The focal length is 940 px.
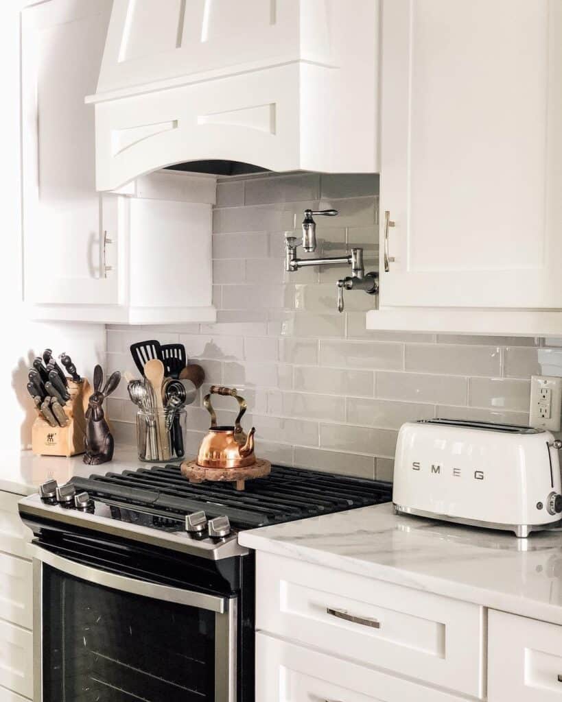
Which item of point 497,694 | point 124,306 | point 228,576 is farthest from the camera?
point 124,306

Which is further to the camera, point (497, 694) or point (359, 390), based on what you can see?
point (359, 390)

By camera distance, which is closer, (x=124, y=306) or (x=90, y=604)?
(x=90, y=604)

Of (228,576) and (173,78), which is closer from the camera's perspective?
(228,576)

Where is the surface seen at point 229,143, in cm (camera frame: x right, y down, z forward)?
(-12, -50, 227)

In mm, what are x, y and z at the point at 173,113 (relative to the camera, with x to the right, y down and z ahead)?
(-279, -616, 2434)

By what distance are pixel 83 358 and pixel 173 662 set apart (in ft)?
4.85

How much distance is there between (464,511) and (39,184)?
1893 mm

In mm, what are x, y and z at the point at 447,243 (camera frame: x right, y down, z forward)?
(358, -232, 2014)

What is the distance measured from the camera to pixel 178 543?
2.05 meters

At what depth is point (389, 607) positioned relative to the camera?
1.80 metres

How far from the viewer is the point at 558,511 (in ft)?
6.50

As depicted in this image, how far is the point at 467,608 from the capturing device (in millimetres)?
1673

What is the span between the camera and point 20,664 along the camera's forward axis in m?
2.78

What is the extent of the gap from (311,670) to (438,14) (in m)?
1.41

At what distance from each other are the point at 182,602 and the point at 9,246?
5.32 feet

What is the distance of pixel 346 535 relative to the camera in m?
2.02

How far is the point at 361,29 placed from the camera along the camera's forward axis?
216 centimetres

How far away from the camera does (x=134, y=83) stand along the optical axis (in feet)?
8.32

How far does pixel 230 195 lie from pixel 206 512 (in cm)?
115

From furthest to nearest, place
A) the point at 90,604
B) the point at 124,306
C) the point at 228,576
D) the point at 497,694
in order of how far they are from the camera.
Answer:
the point at 124,306
the point at 90,604
the point at 228,576
the point at 497,694

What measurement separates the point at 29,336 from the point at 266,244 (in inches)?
37.7

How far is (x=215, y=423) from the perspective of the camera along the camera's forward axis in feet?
8.94
